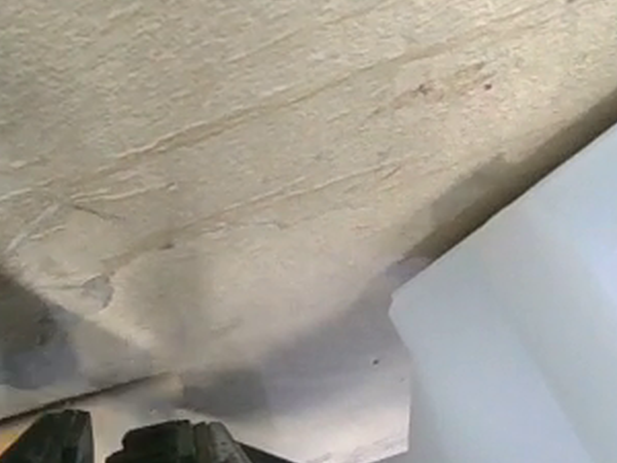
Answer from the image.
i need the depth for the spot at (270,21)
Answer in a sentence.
The depth is 3.5in.
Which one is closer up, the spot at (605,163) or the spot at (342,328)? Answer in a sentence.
The spot at (605,163) is the nearer one.
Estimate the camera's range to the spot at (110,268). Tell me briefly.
Close to 4.7in.
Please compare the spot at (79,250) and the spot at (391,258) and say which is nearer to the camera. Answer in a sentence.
That's the spot at (79,250).
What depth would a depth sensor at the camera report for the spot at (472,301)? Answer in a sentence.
That's 6.0in.
